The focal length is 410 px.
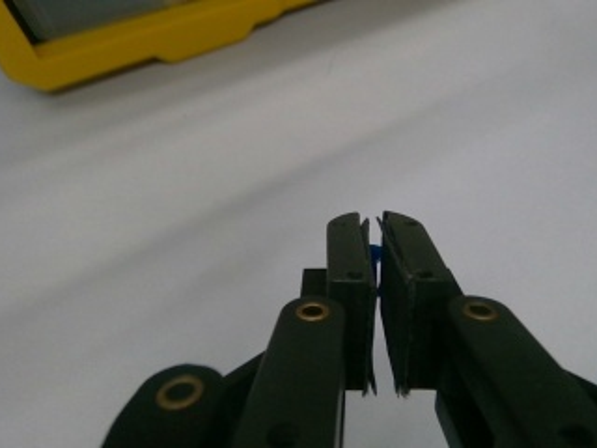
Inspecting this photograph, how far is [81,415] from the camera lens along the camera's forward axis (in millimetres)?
137

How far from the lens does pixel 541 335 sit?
14.5 centimetres

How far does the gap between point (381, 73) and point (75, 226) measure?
180 mm

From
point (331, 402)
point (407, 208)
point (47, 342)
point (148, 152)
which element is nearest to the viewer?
point (331, 402)

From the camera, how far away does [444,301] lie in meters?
0.076

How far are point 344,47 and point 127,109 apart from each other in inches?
5.23

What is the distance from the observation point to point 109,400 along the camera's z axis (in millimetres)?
139

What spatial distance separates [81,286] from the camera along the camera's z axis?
0.164 meters

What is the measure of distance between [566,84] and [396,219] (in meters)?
0.199

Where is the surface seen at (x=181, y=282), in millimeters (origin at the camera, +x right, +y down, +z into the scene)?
(-45, 23, 163)

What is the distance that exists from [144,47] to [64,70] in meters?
0.042

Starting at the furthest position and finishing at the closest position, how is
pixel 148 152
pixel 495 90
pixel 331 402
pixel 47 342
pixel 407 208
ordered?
pixel 495 90
pixel 148 152
pixel 407 208
pixel 47 342
pixel 331 402

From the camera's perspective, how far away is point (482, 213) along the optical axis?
0.582 ft

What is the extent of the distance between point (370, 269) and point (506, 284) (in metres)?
0.103

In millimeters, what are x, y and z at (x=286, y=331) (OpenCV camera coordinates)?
(-2, 18, 67)

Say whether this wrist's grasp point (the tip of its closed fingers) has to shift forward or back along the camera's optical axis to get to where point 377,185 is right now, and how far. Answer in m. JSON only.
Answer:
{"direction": "forward", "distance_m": 0.076}

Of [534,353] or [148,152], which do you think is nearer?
[534,353]

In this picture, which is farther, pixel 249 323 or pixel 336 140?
pixel 336 140

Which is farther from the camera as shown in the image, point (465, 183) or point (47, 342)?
point (465, 183)

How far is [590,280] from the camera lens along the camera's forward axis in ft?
0.512

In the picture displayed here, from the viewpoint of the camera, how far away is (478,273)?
161 millimetres

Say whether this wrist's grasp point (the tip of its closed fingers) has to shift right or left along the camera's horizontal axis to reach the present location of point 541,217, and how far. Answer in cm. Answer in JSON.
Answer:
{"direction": "right", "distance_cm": 9.2}

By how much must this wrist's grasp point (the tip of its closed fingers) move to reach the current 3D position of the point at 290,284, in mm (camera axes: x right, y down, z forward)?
(-21, 16, 48)

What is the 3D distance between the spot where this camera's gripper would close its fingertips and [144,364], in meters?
0.089

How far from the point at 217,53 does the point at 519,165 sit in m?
0.185

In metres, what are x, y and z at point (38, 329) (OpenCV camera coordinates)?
(-0.095, 0.039, 0.154)

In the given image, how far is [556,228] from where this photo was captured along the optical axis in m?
0.172
